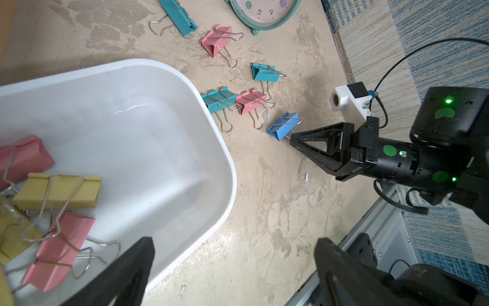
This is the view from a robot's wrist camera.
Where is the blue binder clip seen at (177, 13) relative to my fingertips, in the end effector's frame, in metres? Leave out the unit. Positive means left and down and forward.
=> [+0.078, -0.135, +0.217]
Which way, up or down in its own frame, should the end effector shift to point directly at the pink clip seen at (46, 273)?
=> down
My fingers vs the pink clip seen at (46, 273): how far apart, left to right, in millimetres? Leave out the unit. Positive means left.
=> +151
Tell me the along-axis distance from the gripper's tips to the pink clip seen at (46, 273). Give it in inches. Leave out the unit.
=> 0.7
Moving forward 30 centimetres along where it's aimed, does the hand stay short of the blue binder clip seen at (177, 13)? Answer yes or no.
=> no
